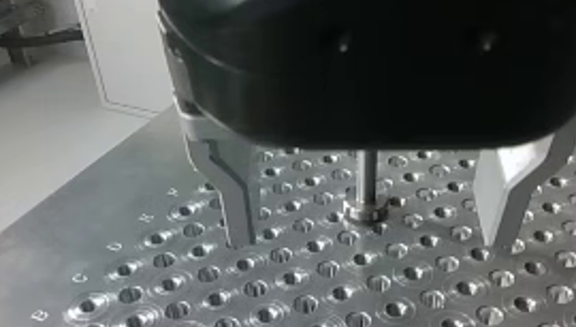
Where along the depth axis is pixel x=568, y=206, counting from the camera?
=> Seen from the camera, pixel x=568, y=206 lies at a depth of 26 centimetres.
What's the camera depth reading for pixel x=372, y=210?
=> From the lens, pixel x=372, y=210 is about 26 centimetres away.
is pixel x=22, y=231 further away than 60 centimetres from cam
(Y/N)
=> N
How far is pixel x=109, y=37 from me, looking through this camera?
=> The camera's distance to pixel x=109, y=37 comes out to 165 centimetres.
